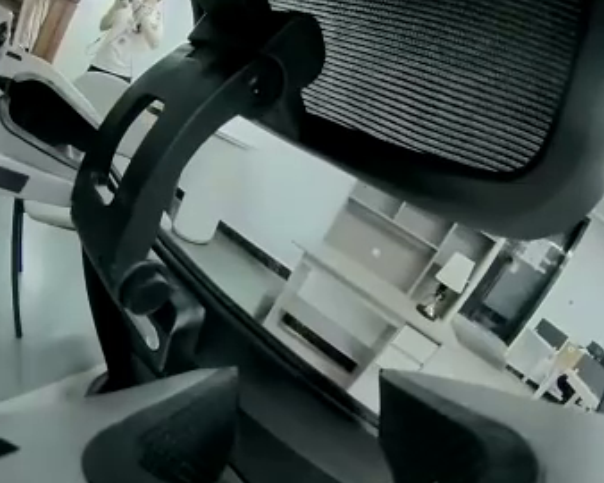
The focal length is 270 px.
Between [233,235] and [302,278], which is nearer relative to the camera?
[302,278]

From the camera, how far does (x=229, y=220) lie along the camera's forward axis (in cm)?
197.1

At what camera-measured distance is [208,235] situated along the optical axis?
5.954ft

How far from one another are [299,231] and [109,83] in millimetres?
1297

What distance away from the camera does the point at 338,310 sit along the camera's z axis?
170.5cm

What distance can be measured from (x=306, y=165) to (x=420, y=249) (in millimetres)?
877

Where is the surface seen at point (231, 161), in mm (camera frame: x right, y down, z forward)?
(-454, -513, 1669)

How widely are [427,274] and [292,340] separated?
943 mm

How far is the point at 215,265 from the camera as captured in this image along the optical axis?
1.68 m

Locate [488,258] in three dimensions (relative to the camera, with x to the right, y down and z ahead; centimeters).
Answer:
(106.7, 9.7, 136.8)

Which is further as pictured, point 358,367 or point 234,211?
point 234,211

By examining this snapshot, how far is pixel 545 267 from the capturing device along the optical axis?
349.3 cm

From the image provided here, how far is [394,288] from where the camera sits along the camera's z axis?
156.3 centimetres

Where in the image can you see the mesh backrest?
(438, 0)

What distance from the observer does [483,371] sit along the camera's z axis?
10.042ft

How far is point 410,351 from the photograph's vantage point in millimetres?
1242

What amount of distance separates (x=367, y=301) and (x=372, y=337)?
0.51 m

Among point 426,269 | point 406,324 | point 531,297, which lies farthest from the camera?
point 531,297
